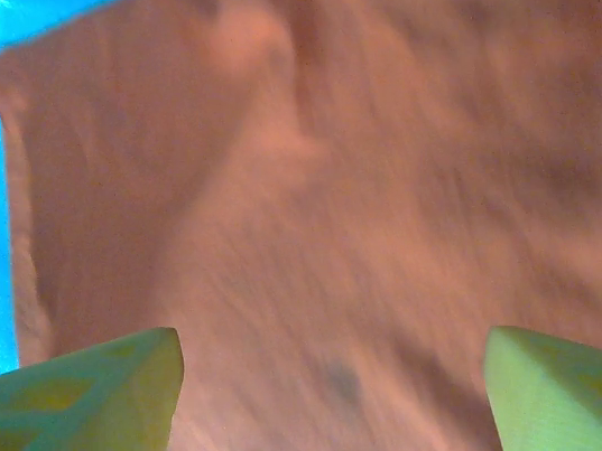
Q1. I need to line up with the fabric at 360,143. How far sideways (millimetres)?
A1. right by 14 millimetres

